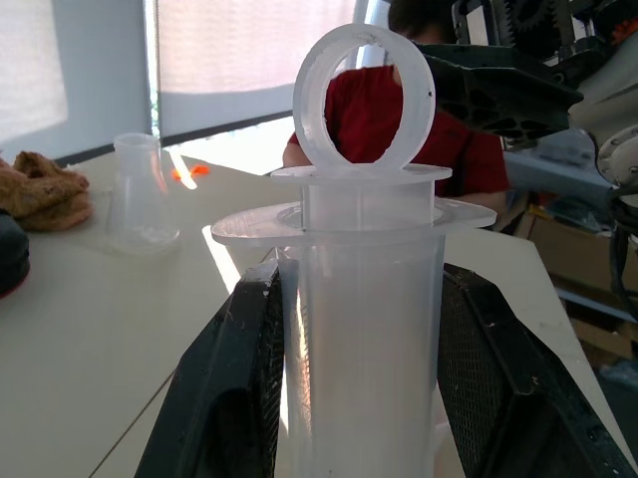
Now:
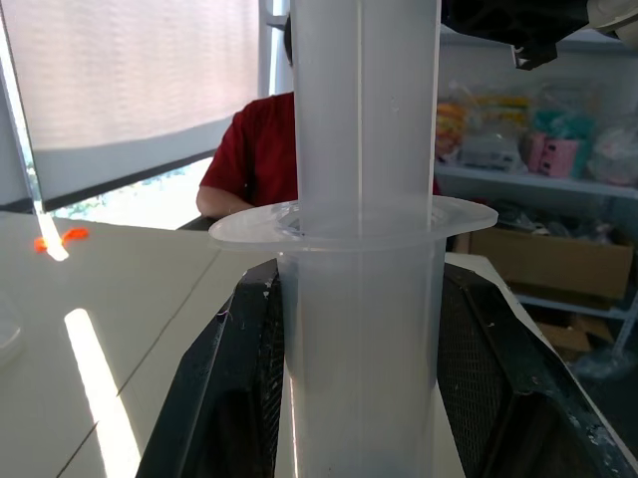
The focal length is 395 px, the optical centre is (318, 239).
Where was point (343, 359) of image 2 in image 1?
moved
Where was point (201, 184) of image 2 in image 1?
[289, 141]
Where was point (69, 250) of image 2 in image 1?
[196, 182]
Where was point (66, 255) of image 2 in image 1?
[195, 185]
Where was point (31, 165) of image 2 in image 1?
[155, 105]
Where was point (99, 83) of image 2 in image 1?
[215, 38]
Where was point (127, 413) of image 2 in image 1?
hidden
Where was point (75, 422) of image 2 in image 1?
[220, 296]
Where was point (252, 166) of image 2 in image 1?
[337, 131]
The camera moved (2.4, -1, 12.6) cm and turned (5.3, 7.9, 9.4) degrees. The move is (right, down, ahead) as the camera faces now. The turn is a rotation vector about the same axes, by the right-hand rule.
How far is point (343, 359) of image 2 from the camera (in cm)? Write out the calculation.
Same point in image 1: it moved, so can't triangulate
Estimated depth ≈ 8.5 cm
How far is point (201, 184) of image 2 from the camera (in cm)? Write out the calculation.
Same point in image 1: (289, 141)
Lens distortion: small
Corrected for the turn = (289, 141) rotated by (-5.3, -7.9, -9.4) degrees = (222, 188)
Shift in x = 222 - 201 = 21 px
Pixels from centre = 222 - 318 = -96 px
Depth = (focal length * move right - pixels from centre * move ahead) / shift = (395 * 2.4 - (-96) * 12.6) / 21 = (948 - (-1209.6)) / 21 = 2157.6 / 21 = 102.7 cm
